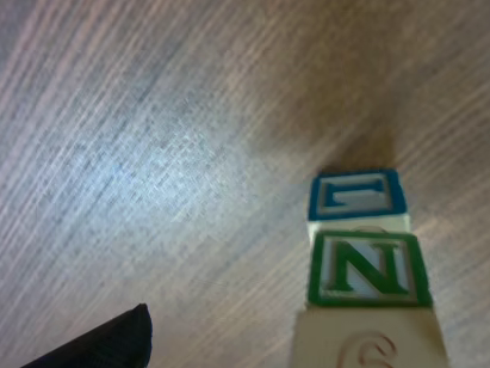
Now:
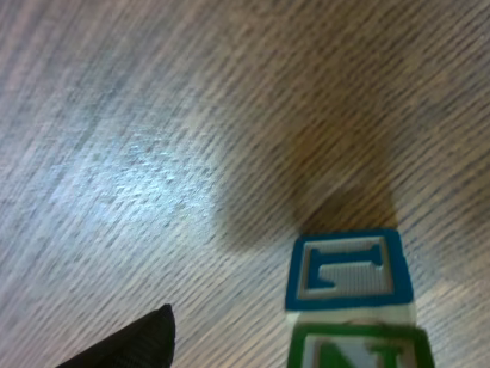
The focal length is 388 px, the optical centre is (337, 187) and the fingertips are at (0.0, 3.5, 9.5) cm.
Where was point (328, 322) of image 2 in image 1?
[341, 229]
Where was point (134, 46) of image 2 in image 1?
[190, 16]
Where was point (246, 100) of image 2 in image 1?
[276, 61]
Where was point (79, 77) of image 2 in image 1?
[144, 41]
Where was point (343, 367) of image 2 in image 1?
[354, 257]
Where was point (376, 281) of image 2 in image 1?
[378, 201]
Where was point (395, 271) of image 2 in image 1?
[393, 194]
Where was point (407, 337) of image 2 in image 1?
[401, 238]
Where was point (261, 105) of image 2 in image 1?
[289, 65]
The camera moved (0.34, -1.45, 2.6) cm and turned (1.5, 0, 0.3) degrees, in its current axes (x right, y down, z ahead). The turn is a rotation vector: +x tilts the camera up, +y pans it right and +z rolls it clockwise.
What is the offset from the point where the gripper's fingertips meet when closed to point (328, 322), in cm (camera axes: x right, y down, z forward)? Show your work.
Match in image 1: (341, 229)
Lens distortion: small
Corrected for the turn = (341, 229) rotated by (-1.5, 0, -0.3) degrees = (341, 239)
Parallax in y = 239 − 322 = -83 px
Pixels from centre = 239 − 187 = 52 px
Depth = (focal length × move down − pixels from centre × move ahead) / parallax = (388 × (-1.45) − 52 × 2.6) / (-83) = (-562.6 − 135.2) / (-83) = -697.8 / (-83) = 8.4 cm
Right of the camera = (x − centre x) × depth / focal length = (328 − 337) × 8.4 / 388 = -0.2 cm
Down from the camera = (y − centre y) × depth / focal length = (322 − 187) × 8.4 / 388 = 2.9 cm
From the fingertips = (right, down, depth) − fingertips = (-0.2, 2.9, 8.4) − (0.0, 3.5, 9.5) = (-0.2, -0.6, -1.1) cm
If I closed now, would that point be between the fingertips? yes
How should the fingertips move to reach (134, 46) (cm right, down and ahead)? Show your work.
Match in image 1: (190, 16)
Lens distortion: small
Corrected for the turn = (190, 16) rotated by (-1.5, 0, -0.3) degrees = (191, 29)
Parallax in x = 191 − 134 = 57 px
Pixels from centre = 191 − 337 = -146 px
Depth = (focal length × move right − pixels from centre × move ahead) / parallax = (388 × 0.34 − (-146) × 2.6) / 57 = (131.92 − (-379.6)) / 57 = 511.52 / 57 = 9.0 cm
Right of the camera = (x − centre x) × depth / focal length = (134 − 337) × 9.0 / 388 = -4.7 cm
Down from the camera = (y − centre y) × depth / focal length = (46 − 187) × 9.0 / 388 = -3.3 cm
From the fingertips = (right, down, depth) − fingertips = (-4.7, -3.3, 9.0) − (0.0, 3.5, 9.5) = (-4.7, -6.8, -0.5) cm
If I closed now, would that point be between the fingertips? no
